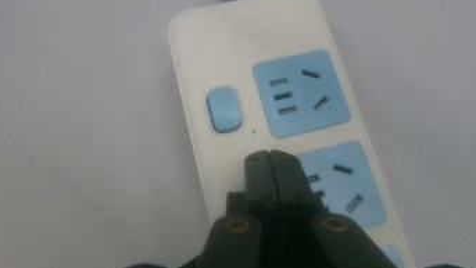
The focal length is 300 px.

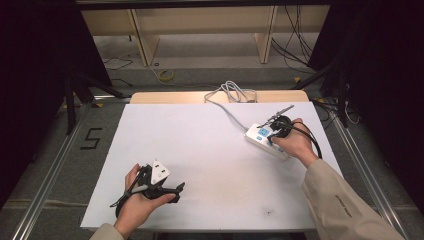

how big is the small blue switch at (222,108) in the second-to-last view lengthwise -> around 1.8 cm
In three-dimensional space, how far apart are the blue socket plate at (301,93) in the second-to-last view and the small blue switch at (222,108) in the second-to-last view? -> Estimated: 3.3 cm.
